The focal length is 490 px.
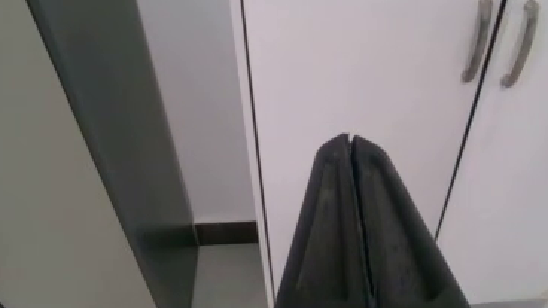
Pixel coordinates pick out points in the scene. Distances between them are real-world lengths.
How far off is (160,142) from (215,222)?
320 mm

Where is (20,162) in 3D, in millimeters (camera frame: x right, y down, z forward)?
(-319, 12, 639)

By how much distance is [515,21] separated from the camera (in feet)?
1.688

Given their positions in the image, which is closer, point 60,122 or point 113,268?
point 60,122

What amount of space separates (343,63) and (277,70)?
0.241 ft

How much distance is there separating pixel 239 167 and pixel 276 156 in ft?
1.406

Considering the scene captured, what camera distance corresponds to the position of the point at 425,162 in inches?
25.40

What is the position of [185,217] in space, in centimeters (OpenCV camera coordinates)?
(-19.3, 14.3, 109.1)

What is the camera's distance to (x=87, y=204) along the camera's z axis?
69.3cm

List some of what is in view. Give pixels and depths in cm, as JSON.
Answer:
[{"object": "cabinet", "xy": [374, 63], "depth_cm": 54.1}]

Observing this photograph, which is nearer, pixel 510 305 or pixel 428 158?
pixel 428 158

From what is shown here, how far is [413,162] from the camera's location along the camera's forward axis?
2.115 ft

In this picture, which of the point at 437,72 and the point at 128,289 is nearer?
the point at 437,72

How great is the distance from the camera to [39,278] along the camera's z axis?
2.654 feet

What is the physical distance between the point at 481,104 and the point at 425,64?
0.106 meters

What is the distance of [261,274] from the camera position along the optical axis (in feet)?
3.738

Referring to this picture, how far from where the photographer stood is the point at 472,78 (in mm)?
550

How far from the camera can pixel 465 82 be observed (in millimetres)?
559
